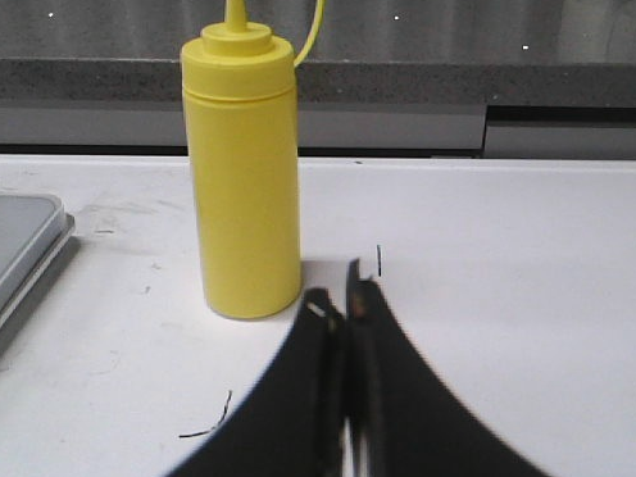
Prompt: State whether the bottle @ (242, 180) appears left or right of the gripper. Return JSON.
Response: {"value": "left"}

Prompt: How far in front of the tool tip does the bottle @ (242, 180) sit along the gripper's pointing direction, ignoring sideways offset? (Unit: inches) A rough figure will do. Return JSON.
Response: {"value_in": 9}

